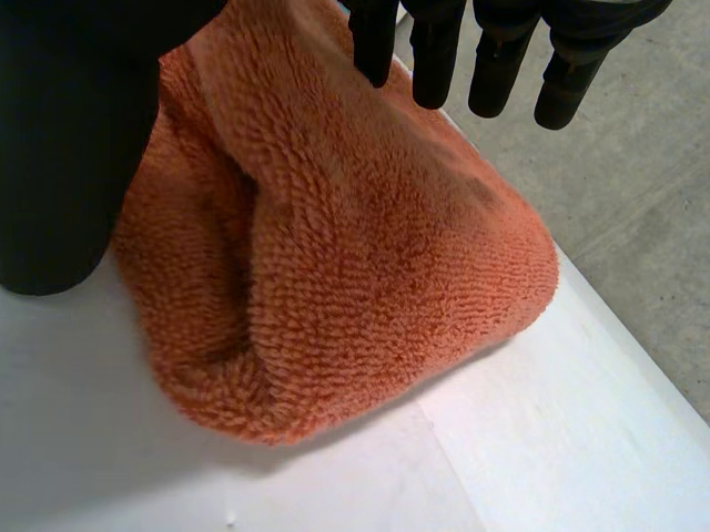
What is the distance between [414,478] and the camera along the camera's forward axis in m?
0.127

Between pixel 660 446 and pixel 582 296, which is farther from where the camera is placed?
pixel 582 296

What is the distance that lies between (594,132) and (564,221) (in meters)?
0.132

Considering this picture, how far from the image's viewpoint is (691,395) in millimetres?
523

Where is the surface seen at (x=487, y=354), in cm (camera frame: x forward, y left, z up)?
(20.6, -6.4, -4.3)

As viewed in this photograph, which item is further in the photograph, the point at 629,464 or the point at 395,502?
the point at 629,464

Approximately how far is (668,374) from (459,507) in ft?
1.805

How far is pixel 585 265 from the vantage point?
0.614 m

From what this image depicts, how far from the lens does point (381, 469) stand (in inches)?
4.76

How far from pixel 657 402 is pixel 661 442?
101 mm

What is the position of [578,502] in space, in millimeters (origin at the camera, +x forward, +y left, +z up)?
(174, -91, -97)

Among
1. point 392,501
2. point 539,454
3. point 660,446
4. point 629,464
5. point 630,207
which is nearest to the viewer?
point 392,501

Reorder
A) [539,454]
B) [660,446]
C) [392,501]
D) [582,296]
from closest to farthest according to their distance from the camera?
1. [392,501]
2. [539,454]
3. [660,446]
4. [582,296]

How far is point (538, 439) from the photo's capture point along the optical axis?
0.185 metres

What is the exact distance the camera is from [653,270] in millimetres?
560

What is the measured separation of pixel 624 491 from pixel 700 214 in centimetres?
47.4

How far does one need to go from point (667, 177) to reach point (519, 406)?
52.6 centimetres

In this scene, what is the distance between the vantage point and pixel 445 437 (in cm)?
14.7

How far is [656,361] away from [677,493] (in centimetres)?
34.6

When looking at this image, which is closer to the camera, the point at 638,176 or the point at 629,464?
the point at 629,464

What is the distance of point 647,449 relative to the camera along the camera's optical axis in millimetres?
276

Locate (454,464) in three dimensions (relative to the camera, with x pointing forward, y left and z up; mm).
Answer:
(141, -33, -66)

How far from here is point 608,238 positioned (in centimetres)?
59.8
